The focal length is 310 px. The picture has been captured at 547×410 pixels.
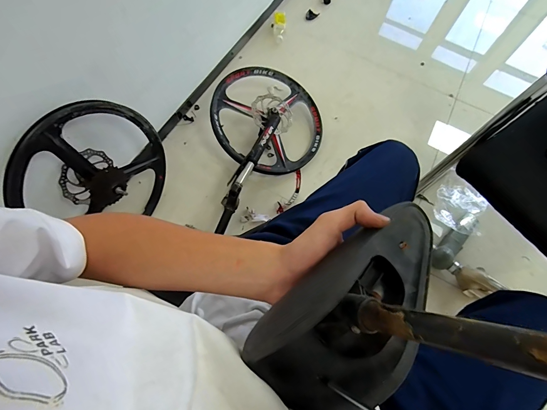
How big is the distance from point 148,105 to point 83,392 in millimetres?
899

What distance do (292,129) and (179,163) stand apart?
440 mm

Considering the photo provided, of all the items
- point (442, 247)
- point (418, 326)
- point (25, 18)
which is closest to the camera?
point (418, 326)

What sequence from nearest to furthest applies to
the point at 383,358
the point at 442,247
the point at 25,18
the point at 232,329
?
the point at 383,358, the point at 232,329, the point at 25,18, the point at 442,247

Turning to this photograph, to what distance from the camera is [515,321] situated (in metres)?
0.483

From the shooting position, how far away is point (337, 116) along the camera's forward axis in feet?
4.027

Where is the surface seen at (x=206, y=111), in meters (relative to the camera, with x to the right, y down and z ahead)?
(-0.262, -0.362, 1.191)

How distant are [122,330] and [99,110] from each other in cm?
66.9

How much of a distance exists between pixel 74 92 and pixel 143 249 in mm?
552

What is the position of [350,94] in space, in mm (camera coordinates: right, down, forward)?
(317, -451, 1255)

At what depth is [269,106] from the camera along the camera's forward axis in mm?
1082

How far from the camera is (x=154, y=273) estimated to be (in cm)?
30.0

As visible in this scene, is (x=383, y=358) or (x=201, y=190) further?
(x=201, y=190)

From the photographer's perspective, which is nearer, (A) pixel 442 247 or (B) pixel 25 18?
(B) pixel 25 18

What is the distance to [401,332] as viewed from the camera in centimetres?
21.3

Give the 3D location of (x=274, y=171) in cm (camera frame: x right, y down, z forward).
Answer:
(0.2, -11.4, 104.5)

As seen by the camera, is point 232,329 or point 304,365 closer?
point 304,365

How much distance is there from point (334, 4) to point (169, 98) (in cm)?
100.5

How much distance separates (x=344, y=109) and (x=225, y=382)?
45.86 inches

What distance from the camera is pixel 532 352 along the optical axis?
14.7 cm

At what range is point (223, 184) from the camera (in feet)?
3.555

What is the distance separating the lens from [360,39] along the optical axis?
4.487 feet

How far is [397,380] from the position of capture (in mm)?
243
